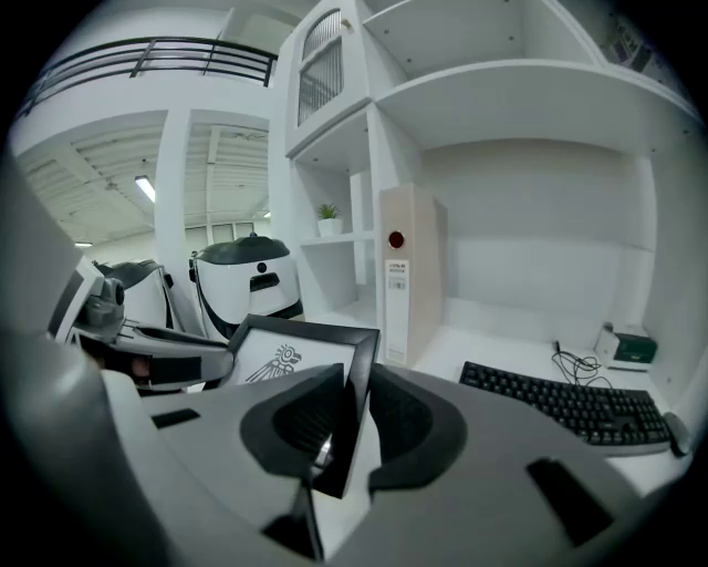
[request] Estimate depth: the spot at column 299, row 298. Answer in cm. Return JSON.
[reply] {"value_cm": 106.6}
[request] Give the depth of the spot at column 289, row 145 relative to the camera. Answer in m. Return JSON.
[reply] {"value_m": 0.367}
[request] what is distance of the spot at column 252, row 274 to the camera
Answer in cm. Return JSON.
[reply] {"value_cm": 75.6}
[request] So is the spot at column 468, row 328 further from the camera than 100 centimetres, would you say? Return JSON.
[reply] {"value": false}
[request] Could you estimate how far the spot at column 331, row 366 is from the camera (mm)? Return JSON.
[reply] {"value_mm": 105}
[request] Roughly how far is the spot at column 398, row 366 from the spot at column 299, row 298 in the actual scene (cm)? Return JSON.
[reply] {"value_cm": 89.8}
